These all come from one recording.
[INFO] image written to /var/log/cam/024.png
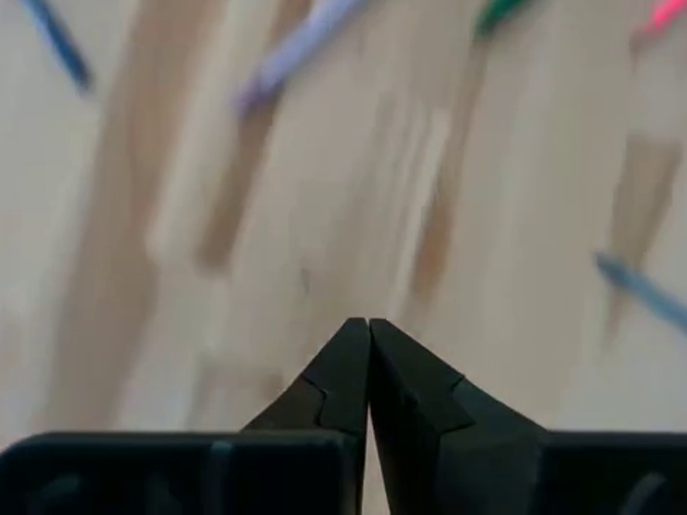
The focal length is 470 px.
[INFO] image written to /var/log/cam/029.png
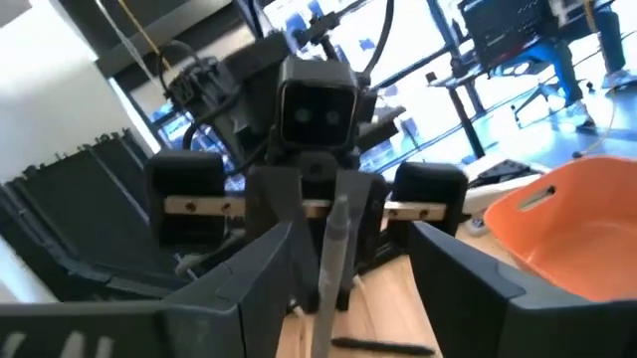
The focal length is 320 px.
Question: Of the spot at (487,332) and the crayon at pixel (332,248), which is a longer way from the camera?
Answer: The crayon at pixel (332,248)

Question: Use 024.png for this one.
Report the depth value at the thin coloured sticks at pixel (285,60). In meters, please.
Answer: 0.248 meters

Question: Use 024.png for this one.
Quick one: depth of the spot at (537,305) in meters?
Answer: 0.243 meters

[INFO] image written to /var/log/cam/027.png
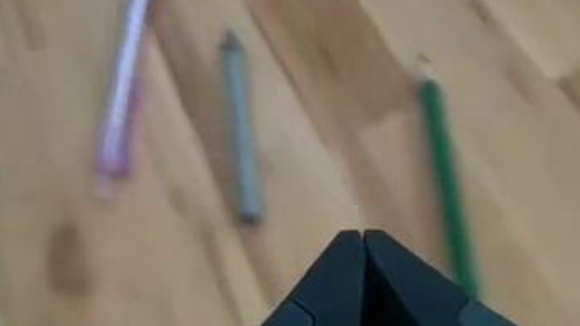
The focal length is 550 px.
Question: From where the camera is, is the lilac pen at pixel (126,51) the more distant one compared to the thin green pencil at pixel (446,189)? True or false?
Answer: True

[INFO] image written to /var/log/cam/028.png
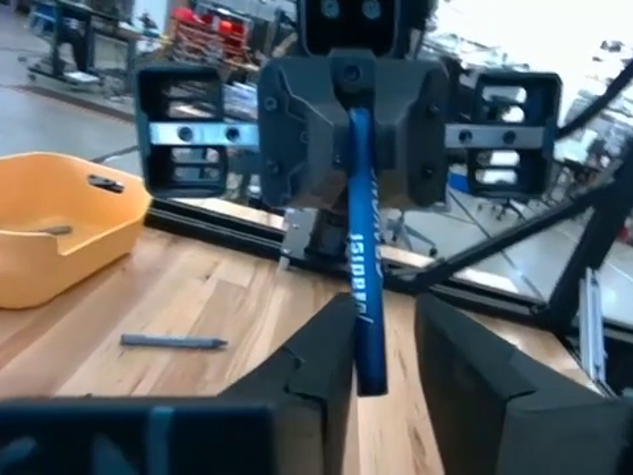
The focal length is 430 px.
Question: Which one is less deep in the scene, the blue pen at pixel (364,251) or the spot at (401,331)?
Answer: The blue pen at pixel (364,251)

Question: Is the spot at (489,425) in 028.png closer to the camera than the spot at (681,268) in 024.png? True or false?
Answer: True

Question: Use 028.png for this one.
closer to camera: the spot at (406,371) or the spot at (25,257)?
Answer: The spot at (25,257)

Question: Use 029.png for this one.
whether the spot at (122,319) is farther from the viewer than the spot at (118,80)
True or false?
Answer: False

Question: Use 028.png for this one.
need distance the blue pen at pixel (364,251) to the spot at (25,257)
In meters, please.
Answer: 0.341 meters

